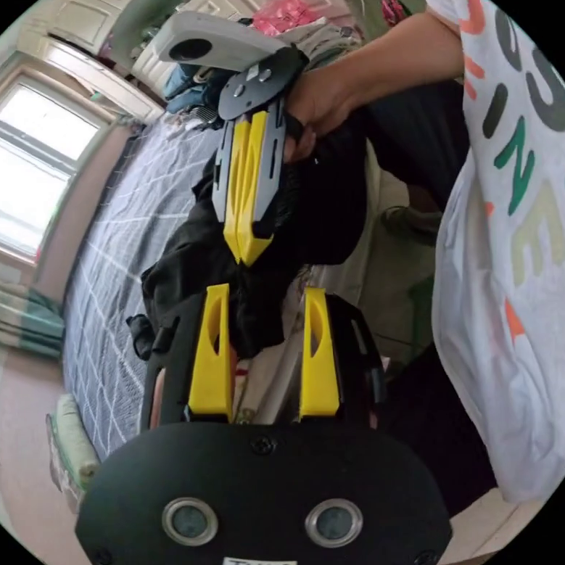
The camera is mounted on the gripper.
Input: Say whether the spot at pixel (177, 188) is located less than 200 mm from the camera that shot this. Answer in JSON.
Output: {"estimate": false}
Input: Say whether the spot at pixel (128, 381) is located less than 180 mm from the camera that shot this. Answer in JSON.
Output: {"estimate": false}
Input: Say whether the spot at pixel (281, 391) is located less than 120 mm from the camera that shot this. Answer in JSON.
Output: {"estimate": false}
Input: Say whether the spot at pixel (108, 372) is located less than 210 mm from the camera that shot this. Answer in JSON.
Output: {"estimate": false}
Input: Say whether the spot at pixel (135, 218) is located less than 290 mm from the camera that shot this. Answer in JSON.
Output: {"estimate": false}
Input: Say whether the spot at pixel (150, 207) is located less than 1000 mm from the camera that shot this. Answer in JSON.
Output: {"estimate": true}
